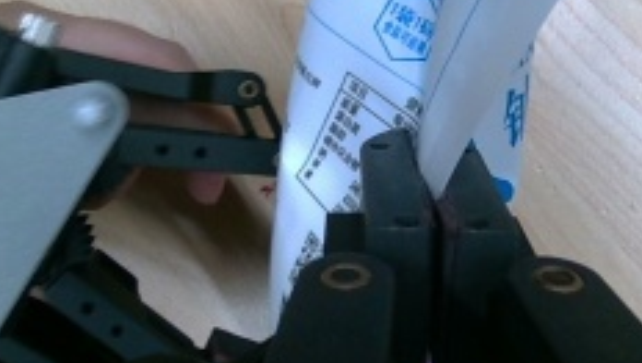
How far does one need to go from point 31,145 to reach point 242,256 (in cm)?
15.7

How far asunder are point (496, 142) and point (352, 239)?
5.2cm

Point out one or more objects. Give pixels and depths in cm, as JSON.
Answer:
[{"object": "pouch", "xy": [386, 9], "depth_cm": 11.6}]

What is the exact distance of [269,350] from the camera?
0.202 ft

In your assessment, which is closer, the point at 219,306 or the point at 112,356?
the point at 112,356

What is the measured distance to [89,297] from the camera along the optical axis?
0.551ft

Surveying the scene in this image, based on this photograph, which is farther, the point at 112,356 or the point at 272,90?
the point at 272,90

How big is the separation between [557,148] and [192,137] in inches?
6.04

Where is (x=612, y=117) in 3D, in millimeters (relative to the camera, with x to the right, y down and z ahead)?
(121, -26, 240)

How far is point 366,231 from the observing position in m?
0.080

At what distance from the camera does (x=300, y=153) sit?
14.4 centimetres

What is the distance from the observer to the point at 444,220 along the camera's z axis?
0.270 feet

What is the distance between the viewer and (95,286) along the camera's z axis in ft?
0.553

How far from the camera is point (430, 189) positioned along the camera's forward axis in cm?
9.3

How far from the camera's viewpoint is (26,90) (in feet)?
0.495

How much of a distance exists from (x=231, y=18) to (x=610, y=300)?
22.5 cm

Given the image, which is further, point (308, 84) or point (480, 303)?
point (308, 84)

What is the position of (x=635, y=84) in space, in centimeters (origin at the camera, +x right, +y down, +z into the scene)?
(13.0, -4.0, 23.9)
